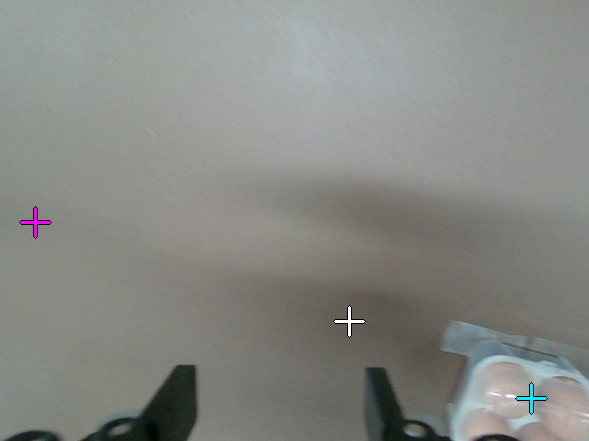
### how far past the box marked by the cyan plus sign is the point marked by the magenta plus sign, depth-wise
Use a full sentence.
The depth gap between the box marked by the cyan plus sign and the farther point marked by the magenta plus sign is 0.078 m.

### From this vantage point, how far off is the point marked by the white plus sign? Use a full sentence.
Judging by eye, the point marked by the white plus sign is 0.381 m from the camera.

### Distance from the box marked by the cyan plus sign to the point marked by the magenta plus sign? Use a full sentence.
In the real scene, the point marked by the magenta plus sign and the box marked by the cyan plus sign are separated by 0.454 m, point to point.

